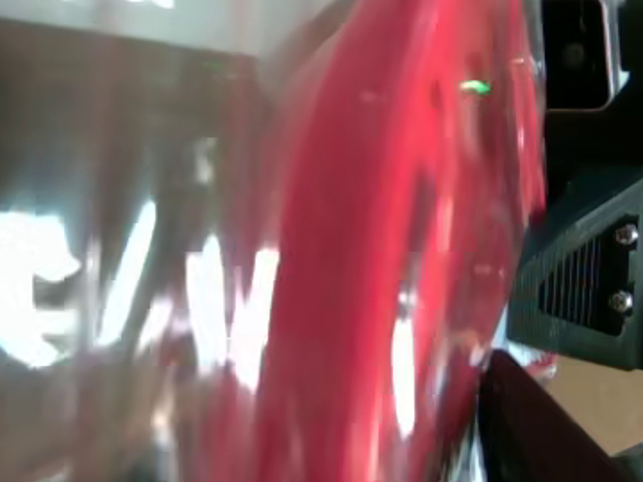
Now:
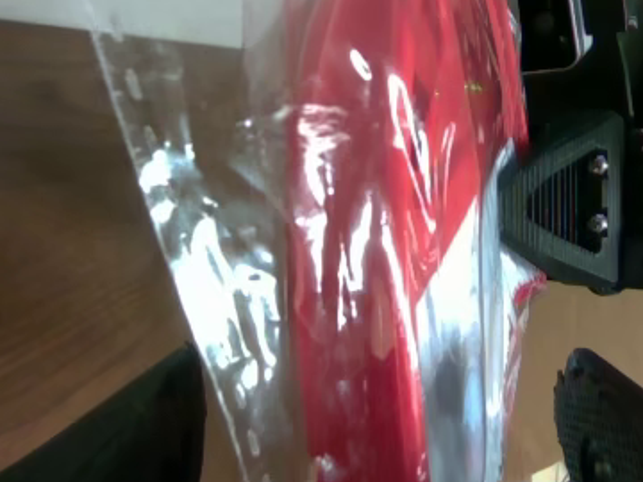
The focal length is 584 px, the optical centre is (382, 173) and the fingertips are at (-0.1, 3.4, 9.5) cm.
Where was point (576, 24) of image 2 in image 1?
[611, 58]
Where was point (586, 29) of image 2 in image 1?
[622, 64]
